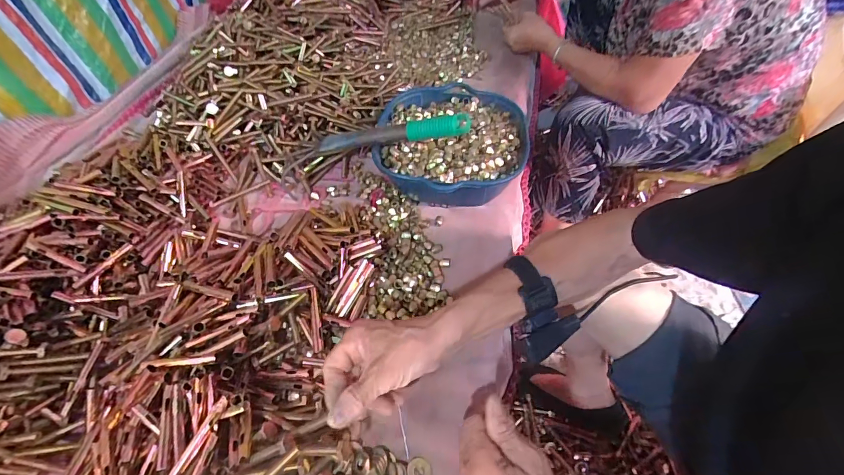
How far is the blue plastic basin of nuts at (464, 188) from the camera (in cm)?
61.6
